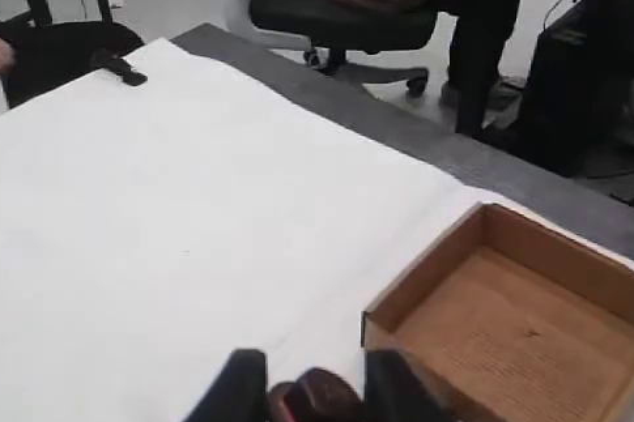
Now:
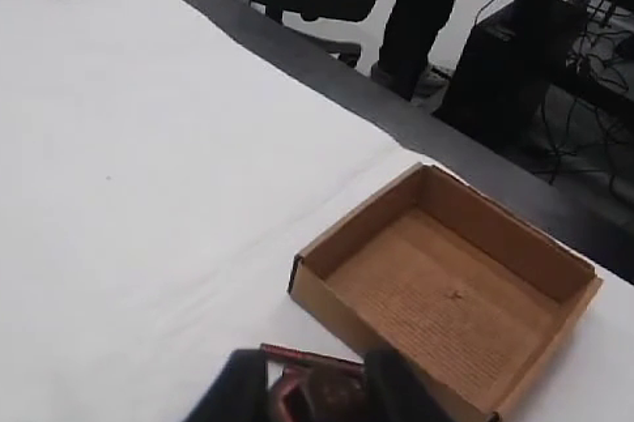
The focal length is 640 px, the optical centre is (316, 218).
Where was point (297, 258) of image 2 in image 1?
[364, 314]
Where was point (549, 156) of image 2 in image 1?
out of view
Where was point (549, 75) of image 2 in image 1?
[630, 70]
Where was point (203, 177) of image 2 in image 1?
[271, 241]
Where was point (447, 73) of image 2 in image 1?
[519, 85]
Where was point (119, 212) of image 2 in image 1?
[197, 285]
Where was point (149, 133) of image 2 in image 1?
[219, 205]
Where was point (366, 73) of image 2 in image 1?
[436, 95]
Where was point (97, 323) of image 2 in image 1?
[185, 396]
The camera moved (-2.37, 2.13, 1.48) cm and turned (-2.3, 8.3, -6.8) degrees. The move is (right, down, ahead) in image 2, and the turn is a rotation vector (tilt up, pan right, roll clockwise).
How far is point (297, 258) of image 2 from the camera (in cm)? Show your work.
Match in image 1: (364, 314)
Lens distortion: small
Without the rotation = (364, 314) rotated by (2.3, -8.3, 6.8) degrees = (261, 287)
Parallax in x = 261 - 297 = -36 px
Pixels from centre = 261 - 316 = -55 px
Depth = (focal length · move right - pixels from centre · move ahead) / parallax = (640 · (-2.37) - (-55) · 1.48) / (-36) = (-1516.8 - (-81.4)) / (-36) = -1435.4 / (-36) = 39.9 cm
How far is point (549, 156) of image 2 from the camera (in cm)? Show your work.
Match in image 1: out of view, so can't triangulate
Depth by eye ≈ 186.0 cm
